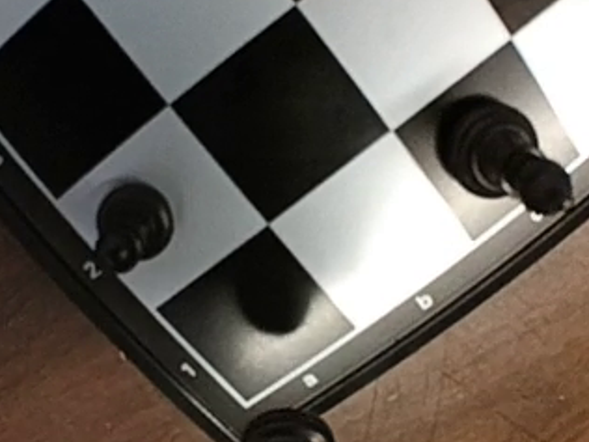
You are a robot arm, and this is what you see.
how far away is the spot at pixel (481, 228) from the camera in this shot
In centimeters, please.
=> About 13.2 cm.
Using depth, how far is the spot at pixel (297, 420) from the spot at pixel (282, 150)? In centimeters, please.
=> About 5.2 cm apart.
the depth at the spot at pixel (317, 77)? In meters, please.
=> Its depth is about 0.120 m.
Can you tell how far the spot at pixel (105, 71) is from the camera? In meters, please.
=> Estimated at 0.116 m.
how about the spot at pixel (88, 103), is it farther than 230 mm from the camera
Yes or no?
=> No
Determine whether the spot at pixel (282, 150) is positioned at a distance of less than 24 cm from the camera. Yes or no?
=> Yes
